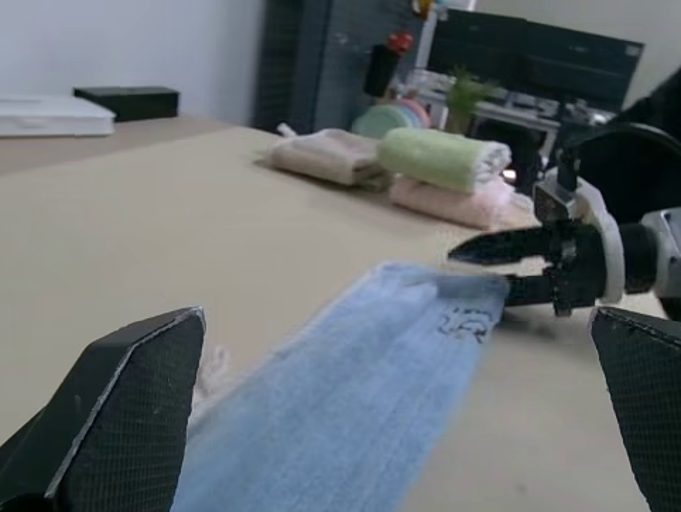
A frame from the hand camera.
measured depth of the spot at pixel (369, 211) (m) = 0.604
more distant: the spot at pixel (430, 144) or the spot at pixel (654, 326) = spot at pixel (430, 144)
measured depth of the spot at pixel (140, 375) (m) = 0.075
the spot at pixel (390, 384) depth from viewpoint (m) = 0.288
the spot at pixel (375, 374) z distance from camera (m) = 0.292
depth reading for the spot at pixel (409, 164) (m) = 0.616
measured distance the spot at pixel (654, 326) to the spot at pixel (430, 144) (m) = 0.556
